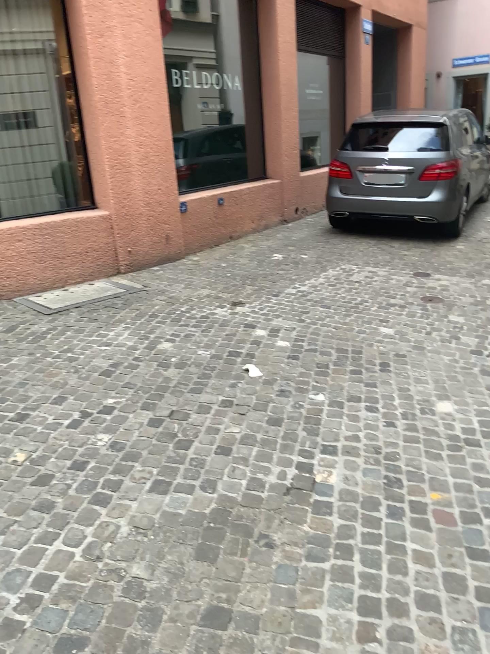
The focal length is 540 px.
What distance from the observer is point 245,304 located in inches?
183

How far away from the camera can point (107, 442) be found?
269 centimetres

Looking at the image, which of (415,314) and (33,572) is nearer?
(33,572)

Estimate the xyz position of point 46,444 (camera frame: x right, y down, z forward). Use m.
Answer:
(-0.96, 0.61, 2.64)

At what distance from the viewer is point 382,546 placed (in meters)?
2.08

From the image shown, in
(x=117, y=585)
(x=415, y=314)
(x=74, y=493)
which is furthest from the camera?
(x=415, y=314)

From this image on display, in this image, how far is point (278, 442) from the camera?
8.95 ft

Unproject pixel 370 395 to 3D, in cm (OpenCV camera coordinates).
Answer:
(74, 45, 319)

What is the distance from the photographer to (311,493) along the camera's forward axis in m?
2.37

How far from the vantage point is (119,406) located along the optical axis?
9.91 ft

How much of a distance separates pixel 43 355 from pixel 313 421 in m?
1.87

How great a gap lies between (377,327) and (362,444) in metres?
1.64

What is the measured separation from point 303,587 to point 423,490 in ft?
2.61

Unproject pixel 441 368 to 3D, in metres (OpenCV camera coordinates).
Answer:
(1.29, 0.31, 3.55)

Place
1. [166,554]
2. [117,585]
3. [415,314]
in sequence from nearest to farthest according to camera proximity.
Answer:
[117,585] → [166,554] → [415,314]

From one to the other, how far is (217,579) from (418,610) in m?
0.69

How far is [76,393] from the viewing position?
3.14 metres

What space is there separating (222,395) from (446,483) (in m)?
1.29

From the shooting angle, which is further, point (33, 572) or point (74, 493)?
point (74, 493)

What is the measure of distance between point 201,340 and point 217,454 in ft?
4.62

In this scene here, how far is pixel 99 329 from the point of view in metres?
4.06

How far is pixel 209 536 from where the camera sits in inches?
83.0
